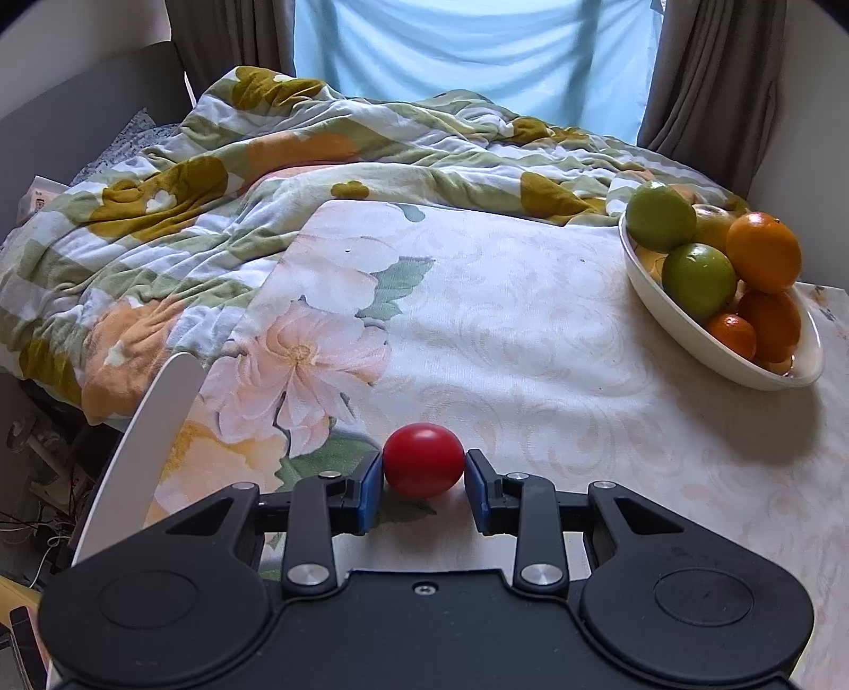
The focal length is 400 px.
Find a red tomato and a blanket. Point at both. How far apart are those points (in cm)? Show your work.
Red tomato: pixel (423, 456), depth: about 13.3 cm
Blanket: pixel (146, 264), depth: about 52.7 cm
Offset across the image: about 51.4 cm
Depth offset = 52.7 - 13.3 = 39.4 cm
Distance = sqrt(offset across the image^2 + depth offset^2) = sqrt(51.4^2 + 39.4^2) = 64.8 cm
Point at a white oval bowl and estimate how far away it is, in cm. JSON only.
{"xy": [691, 329], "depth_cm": 17.8}
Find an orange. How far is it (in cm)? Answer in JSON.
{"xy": [756, 255], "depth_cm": 16.6}
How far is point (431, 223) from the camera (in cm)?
27.7
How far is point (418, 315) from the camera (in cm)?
21.7
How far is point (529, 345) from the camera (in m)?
0.206
